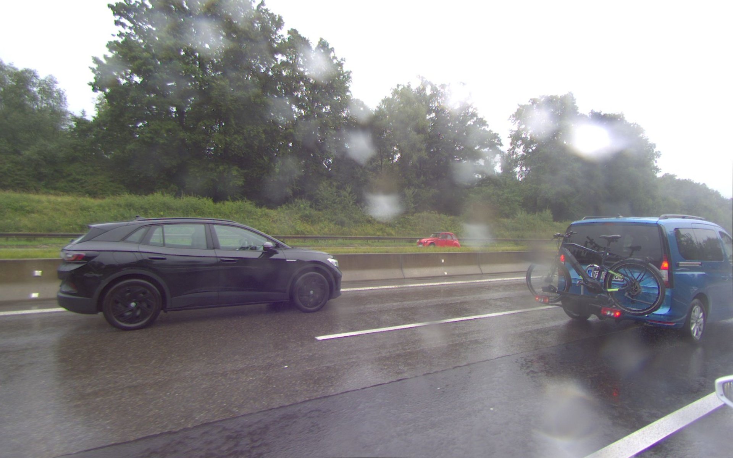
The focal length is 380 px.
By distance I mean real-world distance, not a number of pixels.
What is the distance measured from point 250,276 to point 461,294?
889 centimetres

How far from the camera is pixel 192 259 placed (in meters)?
5.79

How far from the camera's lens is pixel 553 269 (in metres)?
5.75

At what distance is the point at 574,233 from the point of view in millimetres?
5640

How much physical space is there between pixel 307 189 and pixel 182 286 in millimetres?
44335

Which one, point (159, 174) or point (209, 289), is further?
point (159, 174)

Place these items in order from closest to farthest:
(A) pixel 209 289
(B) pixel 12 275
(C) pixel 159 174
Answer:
1. (B) pixel 12 275
2. (A) pixel 209 289
3. (C) pixel 159 174

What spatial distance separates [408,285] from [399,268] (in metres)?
0.65

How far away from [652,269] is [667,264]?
0.18 metres

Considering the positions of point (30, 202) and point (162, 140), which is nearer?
point (30, 202)

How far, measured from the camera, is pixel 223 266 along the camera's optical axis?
605cm

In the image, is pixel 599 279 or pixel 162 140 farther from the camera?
pixel 162 140

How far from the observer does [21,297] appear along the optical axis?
4837mm

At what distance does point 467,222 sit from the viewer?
5116cm

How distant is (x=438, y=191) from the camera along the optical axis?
66.7 meters

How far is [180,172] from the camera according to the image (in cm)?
4247

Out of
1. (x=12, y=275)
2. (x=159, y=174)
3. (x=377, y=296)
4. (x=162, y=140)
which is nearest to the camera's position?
(x=12, y=275)

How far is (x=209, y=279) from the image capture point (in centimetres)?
591

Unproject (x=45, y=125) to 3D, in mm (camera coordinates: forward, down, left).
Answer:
(41045, -11185, 35380)

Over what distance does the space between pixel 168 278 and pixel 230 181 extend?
3670 cm

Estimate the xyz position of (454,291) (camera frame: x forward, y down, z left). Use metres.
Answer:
(13.21, 2.00, -3.00)

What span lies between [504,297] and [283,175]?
41874 millimetres

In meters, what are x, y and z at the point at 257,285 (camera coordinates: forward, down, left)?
(6.34, 0.88, 1.88)
